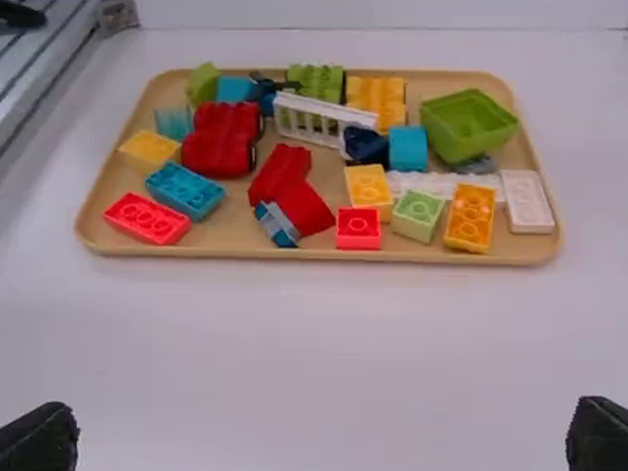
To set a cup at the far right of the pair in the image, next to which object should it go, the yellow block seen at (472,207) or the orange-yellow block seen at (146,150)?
the yellow block

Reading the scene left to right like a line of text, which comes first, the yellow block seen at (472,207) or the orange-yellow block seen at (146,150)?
the orange-yellow block

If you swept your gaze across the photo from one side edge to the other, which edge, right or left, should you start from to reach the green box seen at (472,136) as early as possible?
right

